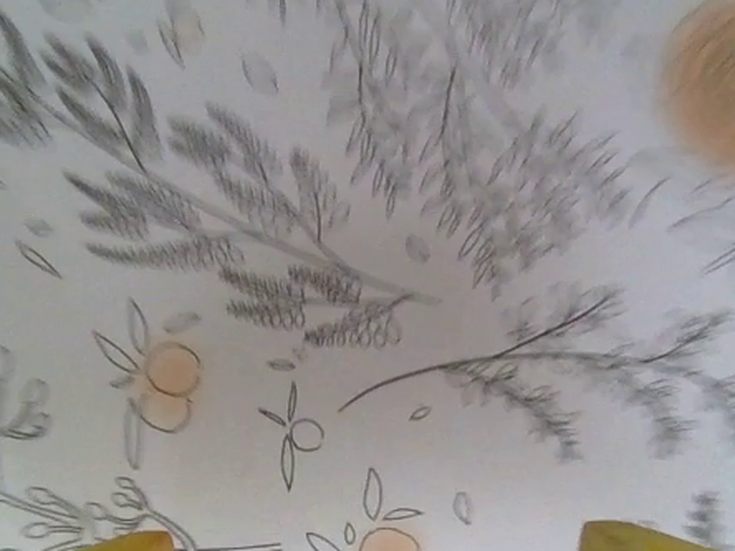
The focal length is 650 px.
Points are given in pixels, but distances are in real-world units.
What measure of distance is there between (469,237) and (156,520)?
86 millimetres

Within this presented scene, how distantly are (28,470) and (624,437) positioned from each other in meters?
0.12

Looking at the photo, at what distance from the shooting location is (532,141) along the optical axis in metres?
0.14

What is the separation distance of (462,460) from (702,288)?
0.07 meters

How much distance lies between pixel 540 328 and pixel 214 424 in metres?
0.07

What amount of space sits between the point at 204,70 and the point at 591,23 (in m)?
0.08

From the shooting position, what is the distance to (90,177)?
0.418ft

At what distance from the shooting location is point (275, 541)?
127 mm

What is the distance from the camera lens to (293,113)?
5.27 inches

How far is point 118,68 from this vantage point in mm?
130

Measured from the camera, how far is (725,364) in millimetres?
143

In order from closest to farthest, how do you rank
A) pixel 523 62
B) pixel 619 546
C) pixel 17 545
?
pixel 619 546, pixel 17 545, pixel 523 62

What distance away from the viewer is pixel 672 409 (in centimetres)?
14.0

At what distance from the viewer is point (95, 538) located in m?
0.12

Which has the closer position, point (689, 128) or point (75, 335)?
point (75, 335)

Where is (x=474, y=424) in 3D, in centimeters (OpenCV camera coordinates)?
(2.2, 3.1, 13.4)

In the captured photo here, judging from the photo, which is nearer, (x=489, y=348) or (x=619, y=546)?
(x=619, y=546)

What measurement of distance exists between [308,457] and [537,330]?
0.06 m

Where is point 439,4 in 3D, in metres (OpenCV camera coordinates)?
(0.015, -0.057, 0.140)

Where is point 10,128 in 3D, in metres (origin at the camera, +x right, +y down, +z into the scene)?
(-0.069, -0.028, 0.126)

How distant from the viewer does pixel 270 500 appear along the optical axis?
127 mm

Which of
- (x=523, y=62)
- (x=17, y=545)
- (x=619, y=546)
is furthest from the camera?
(x=523, y=62)
